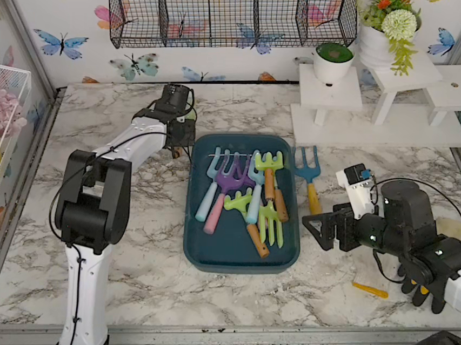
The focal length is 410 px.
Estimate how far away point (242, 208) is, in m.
0.97
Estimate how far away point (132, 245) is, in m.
0.93
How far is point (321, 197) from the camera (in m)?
1.00
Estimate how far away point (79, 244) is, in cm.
60.0
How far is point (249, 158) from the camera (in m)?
1.06
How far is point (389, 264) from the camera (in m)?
0.89
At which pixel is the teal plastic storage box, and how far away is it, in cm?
(253, 228), 92.3 cm
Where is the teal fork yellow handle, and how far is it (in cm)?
(313, 198), 98.4 cm
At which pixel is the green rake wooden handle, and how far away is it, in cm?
(266, 162), 104.5 cm
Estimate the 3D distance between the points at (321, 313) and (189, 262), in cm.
29.1
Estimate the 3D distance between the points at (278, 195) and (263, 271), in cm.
18.0
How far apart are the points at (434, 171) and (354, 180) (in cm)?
46.3
